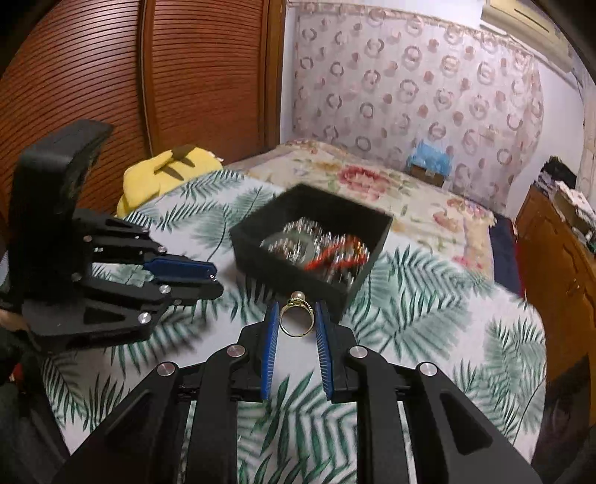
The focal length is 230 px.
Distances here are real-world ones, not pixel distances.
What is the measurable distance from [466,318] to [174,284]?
291mm

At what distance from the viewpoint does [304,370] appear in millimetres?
172

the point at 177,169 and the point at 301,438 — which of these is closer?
the point at 301,438

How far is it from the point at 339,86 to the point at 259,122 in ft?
3.364

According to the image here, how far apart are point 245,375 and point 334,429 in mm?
121

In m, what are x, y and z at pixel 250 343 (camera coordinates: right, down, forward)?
(-0.019, 0.038, 0.088)

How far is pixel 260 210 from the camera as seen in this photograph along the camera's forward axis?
0.244m

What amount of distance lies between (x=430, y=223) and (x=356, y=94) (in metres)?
1.470

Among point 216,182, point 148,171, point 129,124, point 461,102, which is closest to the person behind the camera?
point 216,182

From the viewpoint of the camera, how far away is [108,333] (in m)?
0.083

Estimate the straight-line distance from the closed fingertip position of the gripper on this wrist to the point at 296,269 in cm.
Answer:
5.9

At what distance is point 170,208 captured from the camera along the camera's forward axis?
34.4 centimetres

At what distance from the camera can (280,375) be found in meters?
0.168

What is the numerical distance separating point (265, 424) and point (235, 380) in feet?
0.362

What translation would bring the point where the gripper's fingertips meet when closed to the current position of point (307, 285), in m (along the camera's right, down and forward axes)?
(0.007, -0.008, 0.060)

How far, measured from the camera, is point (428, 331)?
0.640 ft

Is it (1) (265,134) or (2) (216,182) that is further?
(1) (265,134)

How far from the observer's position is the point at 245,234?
0.237 metres

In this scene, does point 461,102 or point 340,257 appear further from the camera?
point 461,102

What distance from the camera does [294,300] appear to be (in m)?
0.130

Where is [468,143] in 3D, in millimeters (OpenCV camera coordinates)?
(1412, -885, 1338)

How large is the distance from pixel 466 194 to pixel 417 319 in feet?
6.499

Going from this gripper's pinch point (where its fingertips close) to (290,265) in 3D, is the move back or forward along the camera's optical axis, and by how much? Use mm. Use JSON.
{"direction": "forward", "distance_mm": 56}

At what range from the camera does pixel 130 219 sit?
32.2cm

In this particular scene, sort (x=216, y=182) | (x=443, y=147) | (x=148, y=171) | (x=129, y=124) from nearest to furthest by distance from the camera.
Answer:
(x=216, y=182) < (x=148, y=171) < (x=129, y=124) < (x=443, y=147)

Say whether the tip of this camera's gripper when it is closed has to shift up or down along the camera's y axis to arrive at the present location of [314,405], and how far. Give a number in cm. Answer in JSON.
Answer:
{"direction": "down", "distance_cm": 8.3}

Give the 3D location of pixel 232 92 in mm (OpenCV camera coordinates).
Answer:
(-327, -806, 931)
